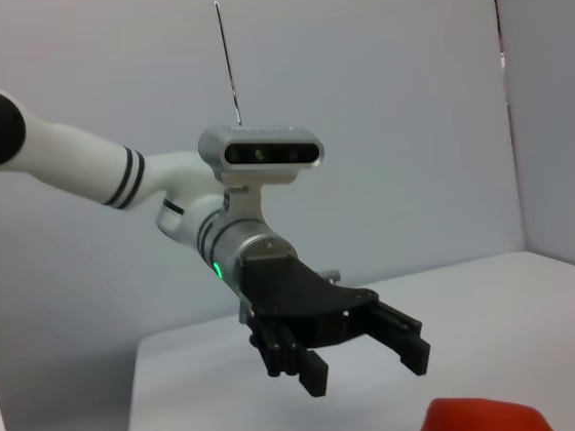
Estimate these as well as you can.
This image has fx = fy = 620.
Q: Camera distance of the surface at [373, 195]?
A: About 0.912 m.
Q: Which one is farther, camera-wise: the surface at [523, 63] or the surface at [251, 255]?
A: The surface at [523, 63].
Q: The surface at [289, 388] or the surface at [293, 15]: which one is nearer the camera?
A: The surface at [289, 388].
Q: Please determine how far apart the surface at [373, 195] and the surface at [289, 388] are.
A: About 0.380 m.
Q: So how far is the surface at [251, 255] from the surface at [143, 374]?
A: About 0.304 m.
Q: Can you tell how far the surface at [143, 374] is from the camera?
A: About 0.714 m.
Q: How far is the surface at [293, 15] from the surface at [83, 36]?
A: About 0.276 m.
